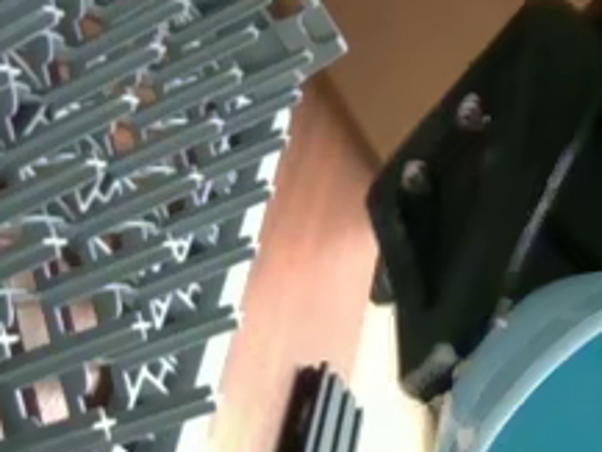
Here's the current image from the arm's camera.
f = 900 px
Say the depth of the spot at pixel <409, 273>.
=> 168 mm
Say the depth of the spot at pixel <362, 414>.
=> 709 mm
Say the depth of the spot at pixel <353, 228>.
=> 852 mm
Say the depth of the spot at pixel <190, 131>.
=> 521 mm
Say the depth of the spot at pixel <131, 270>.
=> 445 mm
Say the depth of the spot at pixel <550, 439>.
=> 145 mm
